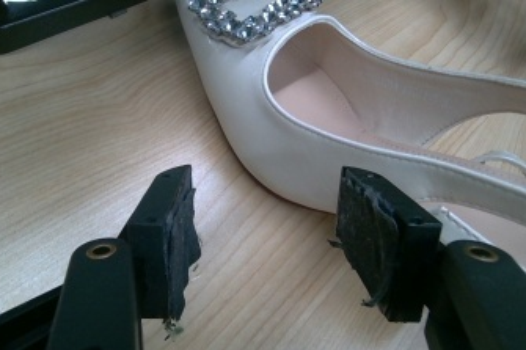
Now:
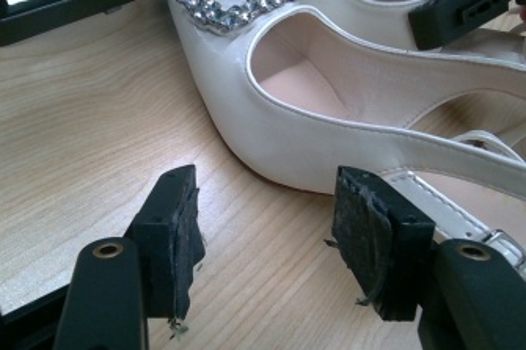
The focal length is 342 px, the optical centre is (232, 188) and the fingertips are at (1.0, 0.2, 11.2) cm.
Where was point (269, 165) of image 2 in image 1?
[284, 184]
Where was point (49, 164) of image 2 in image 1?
[55, 182]
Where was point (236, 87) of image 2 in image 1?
[251, 102]
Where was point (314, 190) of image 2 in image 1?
[328, 211]
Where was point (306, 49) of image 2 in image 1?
[321, 58]
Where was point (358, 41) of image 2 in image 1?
[378, 54]
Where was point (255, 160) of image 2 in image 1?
[267, 176]
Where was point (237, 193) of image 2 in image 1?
[251, 212]
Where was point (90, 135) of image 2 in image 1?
[97, 151]
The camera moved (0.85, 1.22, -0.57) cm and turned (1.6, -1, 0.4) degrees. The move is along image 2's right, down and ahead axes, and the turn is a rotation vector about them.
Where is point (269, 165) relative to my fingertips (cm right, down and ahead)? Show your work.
In image 1: (284, 184)
Lens distortion: small
With the camera's turn undone = (284, 184) rotated by (-1.6, 1, -0.4) degrees = (290, 193)
Parallax in y = 193 − 165 = 28 px
Pixels from centre = 193 − 188 = 5 px
Depth = (focal length × move down − pixels from centre × move ahead) ÷ parallax = (342 × 1.22 − 5 × (-0.57)) ÷ 28 = (417.24 − (-2.85)) ÷ 28 = 420.09 ÷ 28 = 15.0 cm
Right of the camera = (x − centre x) × depth ÷ focal length = (269 − 232) × 15.0 ÷ 342 = 1.6 cm
Down from the camera = (y − centre y) × depth ÷ focal length = (165 − 188) × 15.0 ÷ 342 = -1.0 cm
Offset = (right, down, depth) − fingertips = (1.6, -1.0, 15.0) − (1.0, 0.2, 11.2) = (0.6, -1.2, 3.8) cm
Between the fingers? no
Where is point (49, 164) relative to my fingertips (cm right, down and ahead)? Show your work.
In image 1: (55, 182)
Lens distortion: small
With the camera's turn undone = (55, 182) rotated by (-1.6, 1, -0.4) degrees = (63, 193)
Parallax in y = 193 − 164 = 29 px
Pixels from centre = 193 − 188 = 5 px
Depth = (focal length × move down − pixels from centre × move ahead) ÷ parallax = (342 × 1.22 − 5 × (-0.57)) ÷ 29 = (417.24 − (-2.85)) ÷ 29 = 420.09 ÷ 29 = 14.5 cm
Right of the camera = (x − centre x) × depth ÷ focal length = (49 − 232) × 14.5 ÷ 342 = -7.8 cm
Down from the camera = (y − centre y) × depth ÷ focal length = (164 − 188) × 14.5 ÷ 342 = -1.0 cm
Offset = (right, down, depth) − fingertips = (-7.8, -1.0, 14.5) − (1.0, 0.2, 11.2) = (-8.8, -1.2, 3.3) cm
Between the fingers? no
